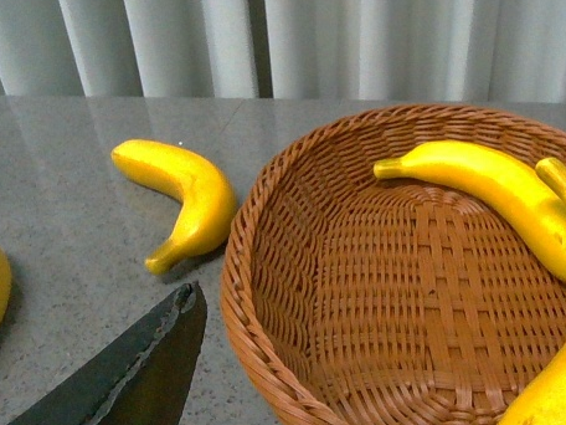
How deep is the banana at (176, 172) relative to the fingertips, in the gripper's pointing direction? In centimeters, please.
26.8
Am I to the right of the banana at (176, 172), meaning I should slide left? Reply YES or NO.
YES
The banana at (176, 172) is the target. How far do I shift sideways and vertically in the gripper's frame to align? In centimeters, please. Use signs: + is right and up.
(-14.7, -12.1)
